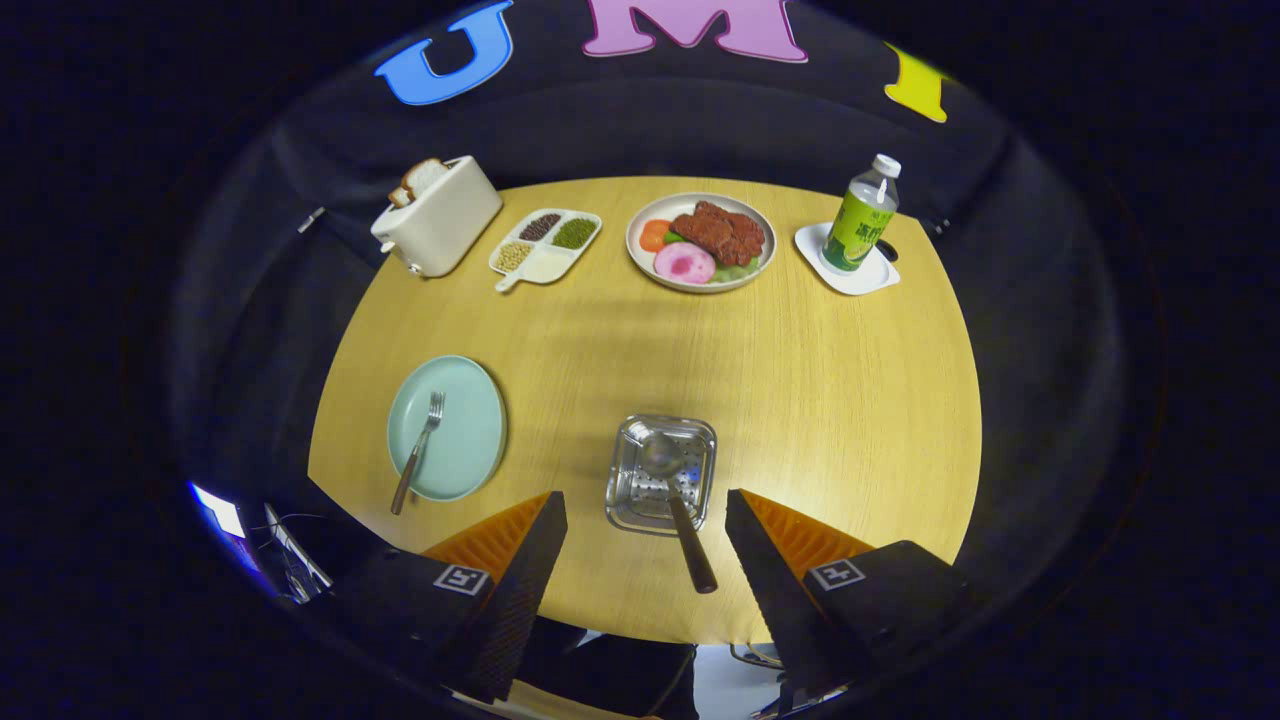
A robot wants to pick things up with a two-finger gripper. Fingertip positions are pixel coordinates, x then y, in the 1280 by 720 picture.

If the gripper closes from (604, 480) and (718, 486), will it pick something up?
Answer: Yes

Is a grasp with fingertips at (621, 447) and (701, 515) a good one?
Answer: No

